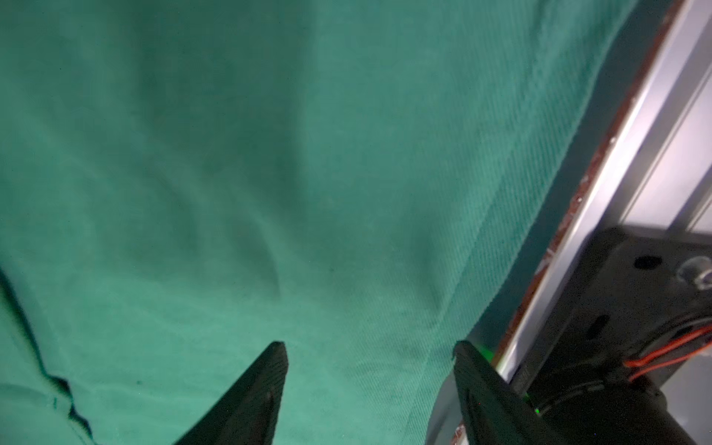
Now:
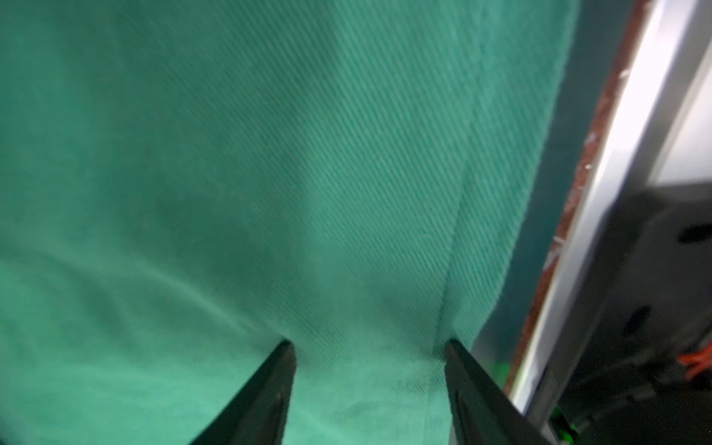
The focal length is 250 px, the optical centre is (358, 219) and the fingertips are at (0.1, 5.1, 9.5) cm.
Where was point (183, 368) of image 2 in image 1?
[230, 302]
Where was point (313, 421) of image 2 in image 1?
[324, 373]
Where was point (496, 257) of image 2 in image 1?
[508, 249]
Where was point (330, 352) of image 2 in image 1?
[358, 310]
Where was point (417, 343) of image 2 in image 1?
[429, 312]
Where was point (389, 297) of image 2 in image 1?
[418, 269]
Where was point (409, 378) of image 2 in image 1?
[415, 345]
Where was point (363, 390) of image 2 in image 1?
[374, 351]
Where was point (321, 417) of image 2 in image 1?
[334, 369]
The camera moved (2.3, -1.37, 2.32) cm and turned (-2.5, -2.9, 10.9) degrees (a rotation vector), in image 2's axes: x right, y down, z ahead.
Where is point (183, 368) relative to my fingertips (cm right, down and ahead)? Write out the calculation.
Match in image 1: (230, 302)
Lens distortion: small
With the camera's turn undone = (230, 302) rotated by (2.5, 2.9, -10.9) degrees = (263, 309)
Disparity in x = 263 - 183 = 80 px
Pixels from centre = 263 - 358 = -95 px
Depth = (focal length * move right - pixels from centre * move ahead) / disparity = (250 * 2.3 - (-95) * 2.32) / 80 = (575 - (-220.4)) / 80 = 795.4 / 80 = 9.9 cm
Right of the camera ≈ -7.0 cm
Down from the camera ≈ 5.6 cm
From the fingertips = (right, down, depth) - fingertips = (-7.0, 5.6, 9.9) - (0.1, 5.1, 9.5) = (-7.1, 0.5, 0.4) cm
Between the fingers? no
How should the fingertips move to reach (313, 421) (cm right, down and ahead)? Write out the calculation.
Match in image 1: (324, 373)
Lens distortion: small
With the camera's turn undone = (324, 373) rotated by (2.5, 2.9, -10.9) degrees = (365, 360)
Disparity in y = 360 - 421 = -61 px
Pixels from centre = 360 - 219 = 141 px
Depth = (focal length * move down - pixels from centre * move ahead) / disparity = (250 * (-1.37) - 141 * 2.32) / (-61) = (-342.5 - 327.12) / (-61) = -669.62 / (-61) = 11.0 cm
Right of the camera ≈ -2.0 cm
Down from the camera ≈ 8.3 cm
From the fingertips = (right, down, depth) - fingertips = (-2.0, 8.3, 11.0) - (0.1, 5.1, 9.5) = (-2.1, 3.2, 1.5) cm
Between the fingers? no
